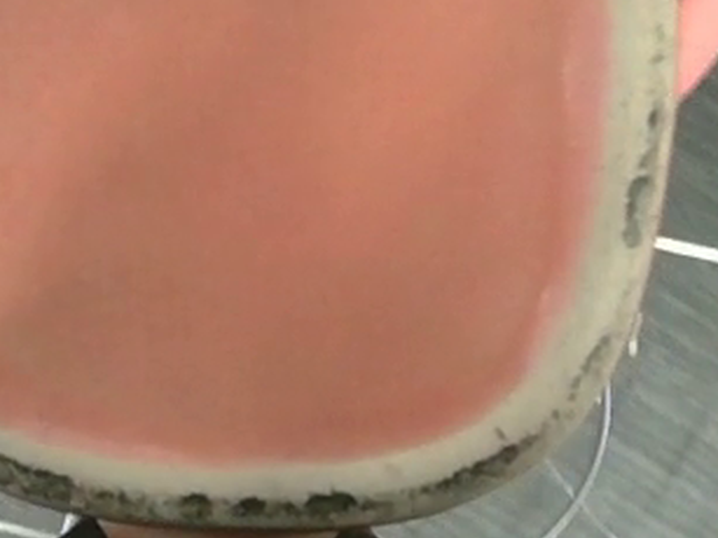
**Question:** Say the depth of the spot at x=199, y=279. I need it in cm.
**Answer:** It's 6.6 cm away.

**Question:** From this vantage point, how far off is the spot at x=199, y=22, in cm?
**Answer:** Depth: 6.5 cm.

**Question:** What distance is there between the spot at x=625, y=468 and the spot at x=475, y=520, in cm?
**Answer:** Around 3.7 cm, point to point.

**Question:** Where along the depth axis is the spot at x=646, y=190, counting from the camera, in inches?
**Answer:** 2.7 in, roughly.

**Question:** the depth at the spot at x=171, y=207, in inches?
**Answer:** I'd say 2.6 in.

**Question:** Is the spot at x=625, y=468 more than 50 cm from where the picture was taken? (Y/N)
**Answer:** N

